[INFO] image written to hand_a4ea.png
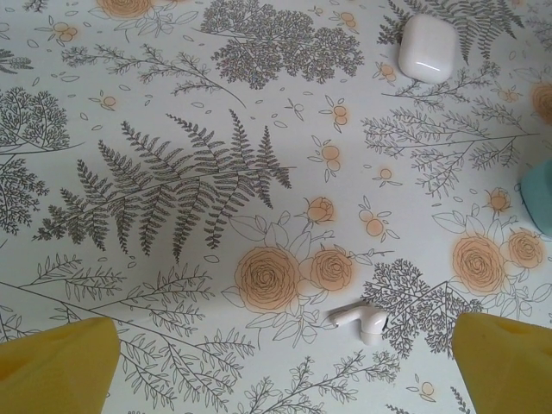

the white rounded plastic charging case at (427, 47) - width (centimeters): 4.4
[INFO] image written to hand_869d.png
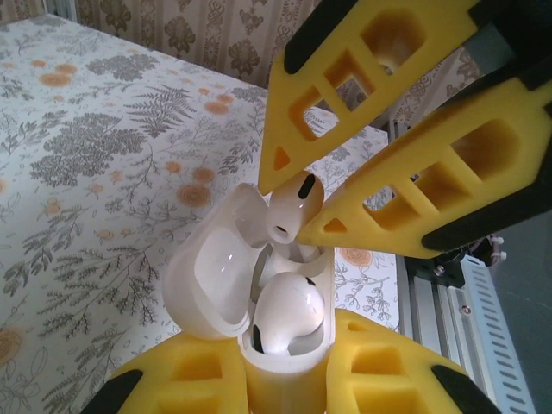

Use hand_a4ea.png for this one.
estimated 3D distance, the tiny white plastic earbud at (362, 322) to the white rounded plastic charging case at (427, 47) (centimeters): 21.4
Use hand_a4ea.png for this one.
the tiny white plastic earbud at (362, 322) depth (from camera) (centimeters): 20.0
